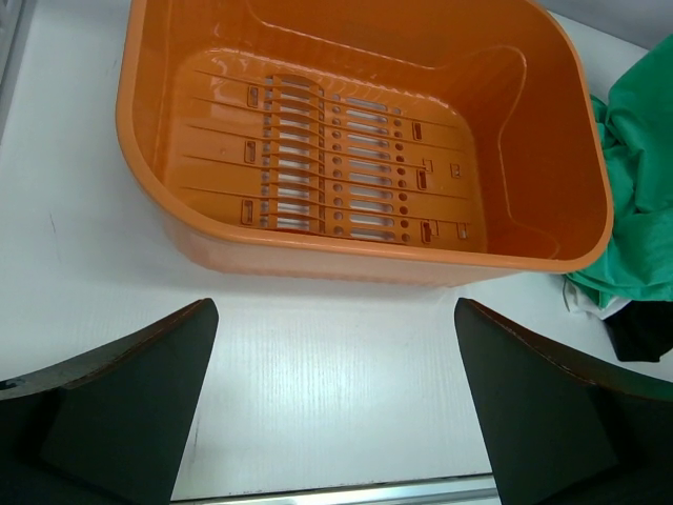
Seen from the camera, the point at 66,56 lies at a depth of 39 centimeters.
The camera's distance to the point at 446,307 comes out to 46 centimeters.
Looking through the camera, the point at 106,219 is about 37 centimeters away.
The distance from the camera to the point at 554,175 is 40 centimeters.
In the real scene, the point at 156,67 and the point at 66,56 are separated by 16 centimeters, point to point.
